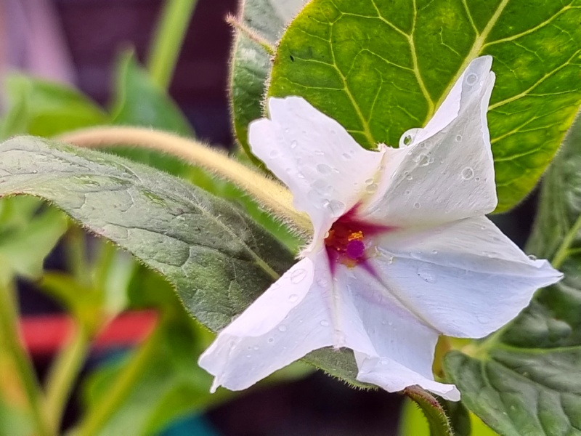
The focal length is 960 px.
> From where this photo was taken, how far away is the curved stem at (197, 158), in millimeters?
Roughly 92 millimeters
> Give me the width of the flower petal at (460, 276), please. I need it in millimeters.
Roughly 10 millimeters
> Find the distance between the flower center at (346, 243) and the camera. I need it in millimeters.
Roughly 86 millimeters
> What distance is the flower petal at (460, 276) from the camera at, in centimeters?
Roughly 8.6 centimeters
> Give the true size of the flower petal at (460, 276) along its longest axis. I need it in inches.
Roughly 0.7 inches
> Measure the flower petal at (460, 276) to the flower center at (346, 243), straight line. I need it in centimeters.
Roughly 1.1 centimeters
